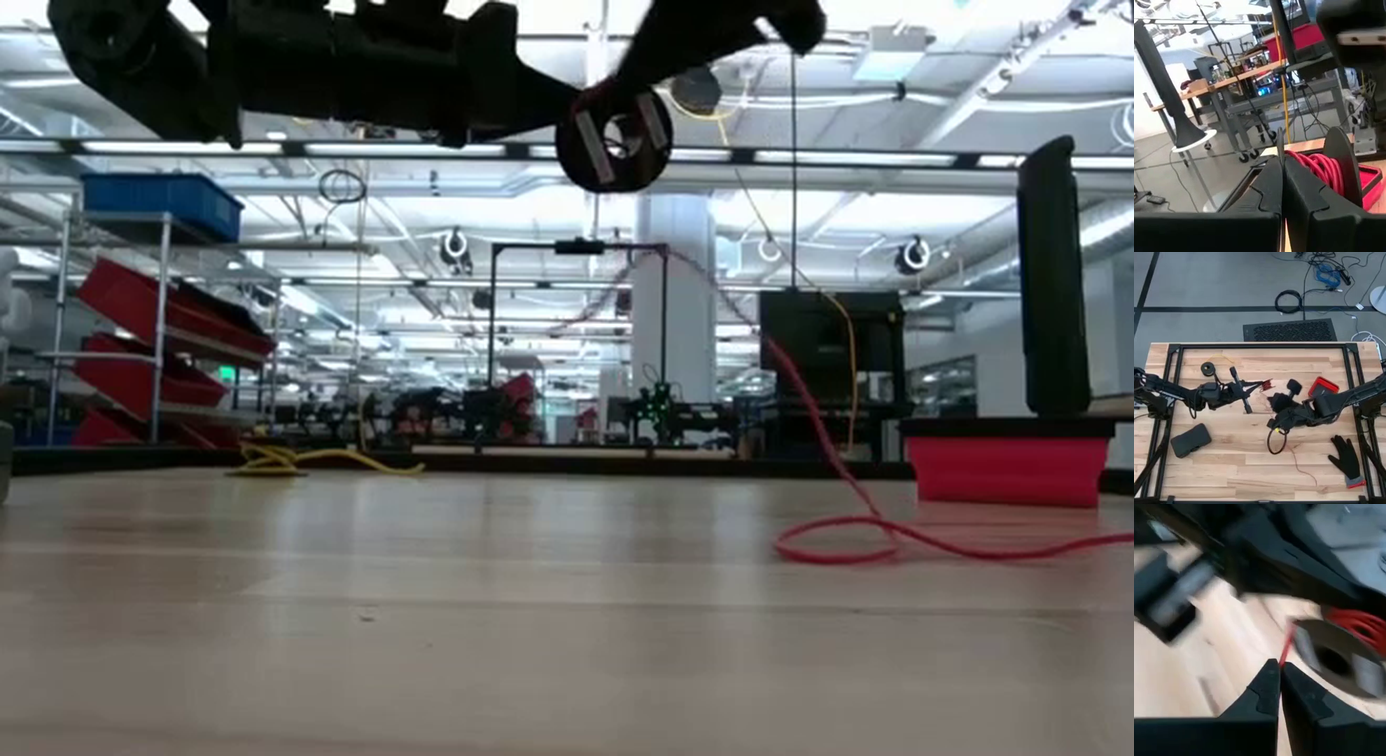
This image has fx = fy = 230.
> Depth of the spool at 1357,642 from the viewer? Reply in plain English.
In camera coordinates, the spool at 1357,642 has a depth of 4.7 inches.
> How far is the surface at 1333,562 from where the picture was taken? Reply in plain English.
The depth of the surface at 1333,562 is 5.1 inches.
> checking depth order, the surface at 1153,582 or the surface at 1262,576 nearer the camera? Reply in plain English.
Measured from the camera, the closer of the surface at 1153,582 and the surface at 1262,576 is the surface at 1153,582.
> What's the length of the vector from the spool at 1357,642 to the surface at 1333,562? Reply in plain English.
The actual distance between the spool at 1357,642 and the surface at 1333,562 is close to 1.9 inches.
